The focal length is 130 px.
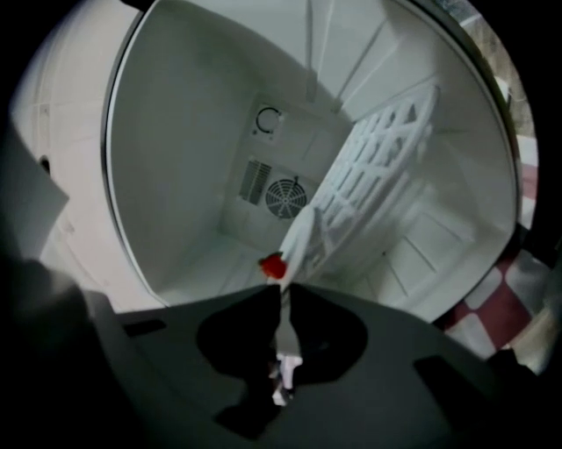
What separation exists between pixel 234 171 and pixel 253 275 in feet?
0.735

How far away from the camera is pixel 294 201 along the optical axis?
249mm

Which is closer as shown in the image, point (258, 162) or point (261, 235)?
point (258, 162)

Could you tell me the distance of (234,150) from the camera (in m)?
0.219

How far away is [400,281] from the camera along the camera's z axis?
18.2 centimetres

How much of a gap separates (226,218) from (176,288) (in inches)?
7.19

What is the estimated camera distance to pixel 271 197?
25.6 centimetres

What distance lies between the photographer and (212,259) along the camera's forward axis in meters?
0.264

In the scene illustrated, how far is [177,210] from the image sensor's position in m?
0.160

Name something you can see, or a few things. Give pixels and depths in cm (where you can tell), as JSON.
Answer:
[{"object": "round fan vent", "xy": [285, 197], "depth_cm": 25.0}, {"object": "white wire shelf", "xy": [378, 167]}]

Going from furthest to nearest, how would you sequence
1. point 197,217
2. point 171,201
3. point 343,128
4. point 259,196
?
point 259,196 → point 197,217 → point 343,128 → point 171,201

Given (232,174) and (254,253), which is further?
(254,253)

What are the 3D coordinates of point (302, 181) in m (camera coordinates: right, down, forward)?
(0.034, -0.075, 0.234)

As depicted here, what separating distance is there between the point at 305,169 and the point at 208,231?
24.9 centimetres

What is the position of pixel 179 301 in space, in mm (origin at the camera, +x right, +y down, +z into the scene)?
(-177, 135, 172)

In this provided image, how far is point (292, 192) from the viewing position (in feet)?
0.797

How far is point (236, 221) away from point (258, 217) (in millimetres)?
58

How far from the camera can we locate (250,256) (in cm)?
31.2
